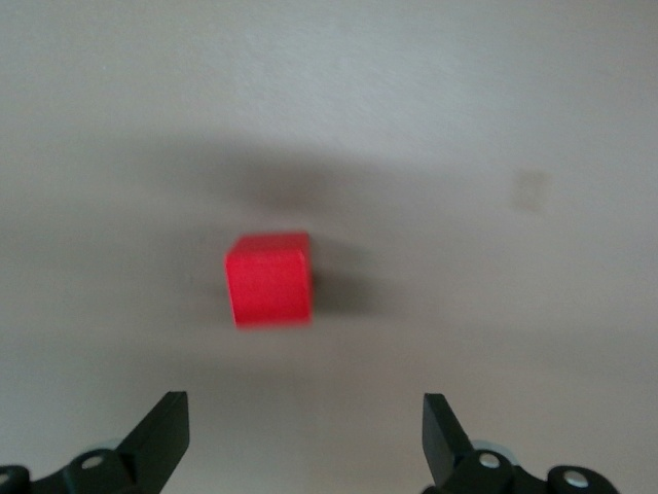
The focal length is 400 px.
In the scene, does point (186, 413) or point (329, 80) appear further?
point (329, 80)

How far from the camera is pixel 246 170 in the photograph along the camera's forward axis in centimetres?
27.4

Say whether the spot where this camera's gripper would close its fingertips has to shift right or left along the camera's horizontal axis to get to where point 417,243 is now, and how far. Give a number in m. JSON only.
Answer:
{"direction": "right", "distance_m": 0.073}

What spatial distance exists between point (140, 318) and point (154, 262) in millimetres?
49

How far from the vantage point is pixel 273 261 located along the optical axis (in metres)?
0.237

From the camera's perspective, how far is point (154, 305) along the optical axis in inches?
11.99

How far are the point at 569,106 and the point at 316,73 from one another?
6.69 inches

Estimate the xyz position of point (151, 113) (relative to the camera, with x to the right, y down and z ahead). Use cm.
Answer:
(-11.9, -9.1, 26.2)

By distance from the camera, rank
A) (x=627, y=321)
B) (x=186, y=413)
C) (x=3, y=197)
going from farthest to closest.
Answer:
(x=627, y=321), (x=3, y=197), (x=186, y=413)

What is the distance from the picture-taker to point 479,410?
1.112ft

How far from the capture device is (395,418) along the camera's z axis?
0.340 m

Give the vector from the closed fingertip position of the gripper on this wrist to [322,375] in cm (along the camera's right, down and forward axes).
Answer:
(0.2, 3.9, 16.1)

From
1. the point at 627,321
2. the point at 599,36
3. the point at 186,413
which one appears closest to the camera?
the point at 186,413

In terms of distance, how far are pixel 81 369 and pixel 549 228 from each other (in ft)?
1.251

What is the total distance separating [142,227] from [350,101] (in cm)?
17.1

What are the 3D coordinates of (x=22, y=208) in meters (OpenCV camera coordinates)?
(-0.220, -0.030, 0.280)

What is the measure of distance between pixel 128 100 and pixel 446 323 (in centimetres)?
27.8

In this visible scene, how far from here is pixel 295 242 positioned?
262 millimetres

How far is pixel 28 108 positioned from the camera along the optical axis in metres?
0.259

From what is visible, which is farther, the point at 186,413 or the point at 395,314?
the point at 395,314

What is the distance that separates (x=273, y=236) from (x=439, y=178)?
12.2 cm

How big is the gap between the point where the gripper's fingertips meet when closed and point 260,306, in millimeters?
92

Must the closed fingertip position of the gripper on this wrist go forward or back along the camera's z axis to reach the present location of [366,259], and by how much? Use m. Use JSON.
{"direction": "forward", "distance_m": 0.132}

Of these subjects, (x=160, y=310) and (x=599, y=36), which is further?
(x=160, y=310)

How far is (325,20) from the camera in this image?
24.7cm

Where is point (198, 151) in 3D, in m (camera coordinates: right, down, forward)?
(-0.091, -0.068, 0.270)

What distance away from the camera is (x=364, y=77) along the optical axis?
257 millimetres
